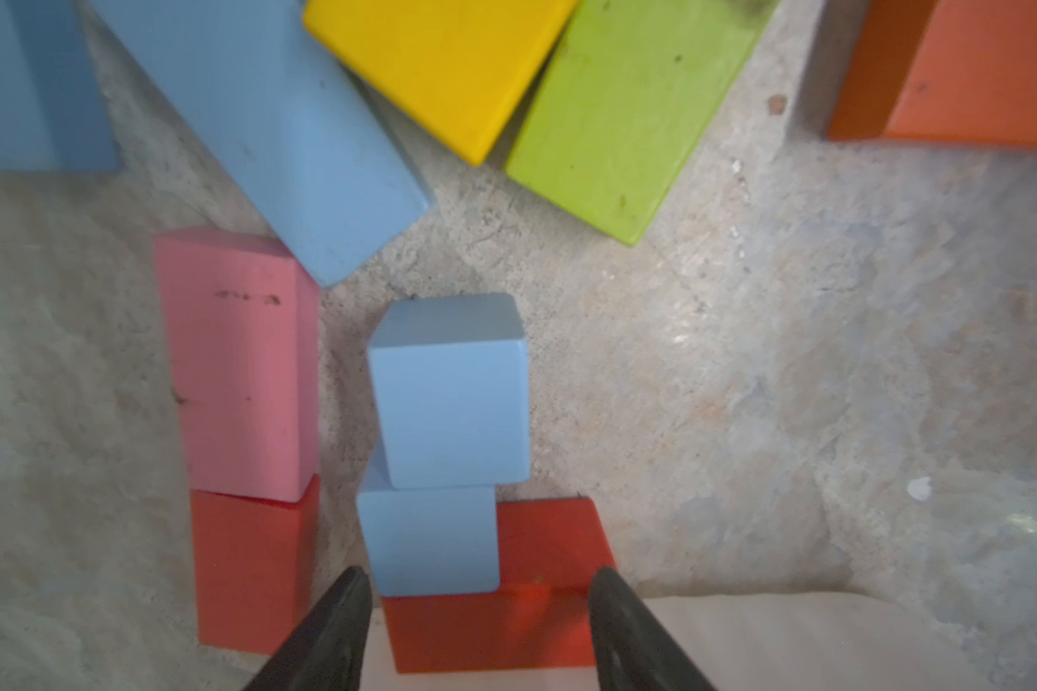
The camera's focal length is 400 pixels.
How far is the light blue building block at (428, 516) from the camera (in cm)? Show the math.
Physical size ≈ 2.8 cm
Edge pixels: (360, 521), (496, 513)
Size in the image = √((496 − 360)² + (521 − 513)²) = 136 px
Depth = focal length × physical size / size in the image = 400 × 2.8 / 136 = 8.2 cm
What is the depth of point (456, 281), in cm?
9.3
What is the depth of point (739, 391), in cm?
10.4
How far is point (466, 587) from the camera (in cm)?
9.3
